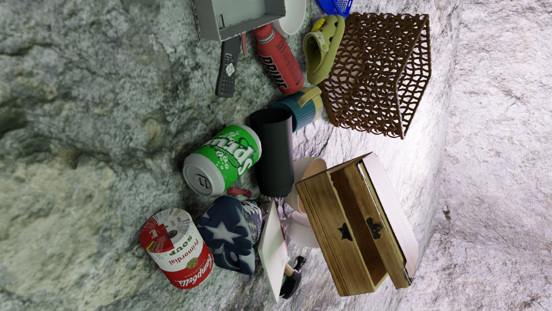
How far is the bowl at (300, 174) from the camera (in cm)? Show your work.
Edges: (319, 157), (294, 210)
Real size across the view ~ 14.8 cm
Size in the image = sqrt((319 - 294)**2 + (210 - 157)**2) = 59 px
Focal length ~ 400 px
Depth = focal length * real size / size in the image = 400 * 14.8 / 59 = 100.3 cm
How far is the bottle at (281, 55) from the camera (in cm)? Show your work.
Edges: (261, 26), (294, 92)
Real size across the view ~ 15.2 cm
Size in the image = sqrt((294 - 261)**2 + (92 - 26)**2) = 74 px
Depth = focal length * real size / size in the image = 400 * 15.2 / 74 = 82.2 cm
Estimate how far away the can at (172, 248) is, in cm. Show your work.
Edges: (153, 215), (204, 280)
Real size across the view ~ 14.0 cm
Size in the image = sqrt((204 - 153)**2 + (280 - 215)**2) = 83 px
Depth = focal length * real size / size in the image = 400 * 14.0 / 83 = 67.5 cm
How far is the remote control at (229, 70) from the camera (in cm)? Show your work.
Edges: (233, 37), (225, 97)
Real size across the view ~ 11.3 cm
Size in the image = sqrt((233 - 225)**2 + (97 - 37)**2) = 61 px
Depth = focal length * real size / size in the image = 400 * 11.3 / 61 = 74.1 cm
